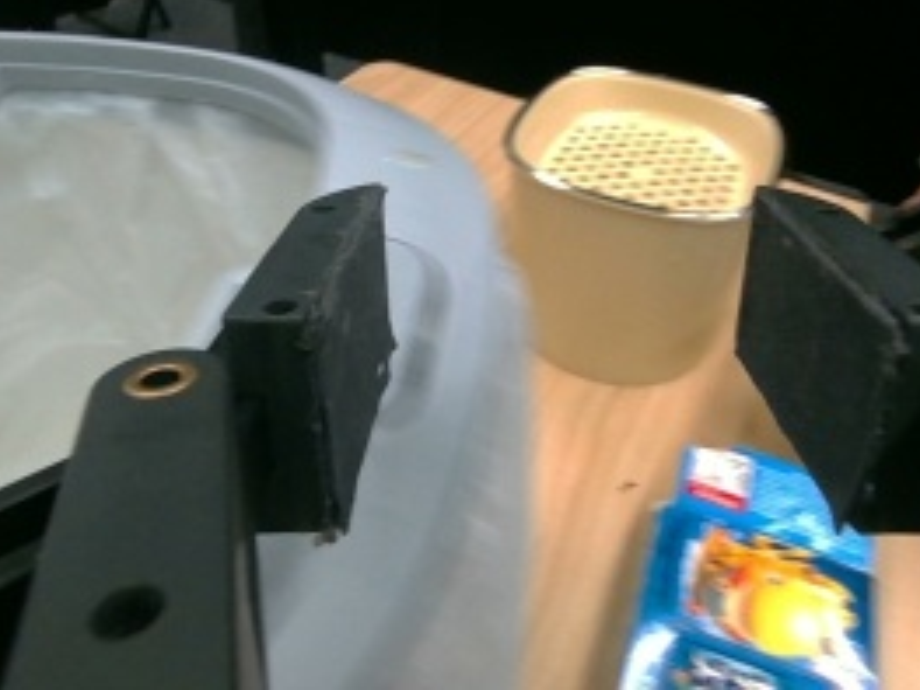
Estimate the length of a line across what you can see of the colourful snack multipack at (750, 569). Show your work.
Actual size ≈ 9.6 cm
Edges: (648, 569), (872, 569)
Size in the image = 872 - 648 = 224 px
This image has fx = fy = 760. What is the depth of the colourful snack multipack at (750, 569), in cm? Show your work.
Depth = focal length * actual size / size in the image = 760 * 9.6 / 224 = 32.6 cm
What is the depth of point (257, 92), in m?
0.187
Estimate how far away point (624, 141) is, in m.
0.454
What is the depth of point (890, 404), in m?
0.078
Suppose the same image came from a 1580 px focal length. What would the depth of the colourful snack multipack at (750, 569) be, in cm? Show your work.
Depth = focal length * actual size / size in the image = 1580 * 9.6 / 224 = 67.7 cm
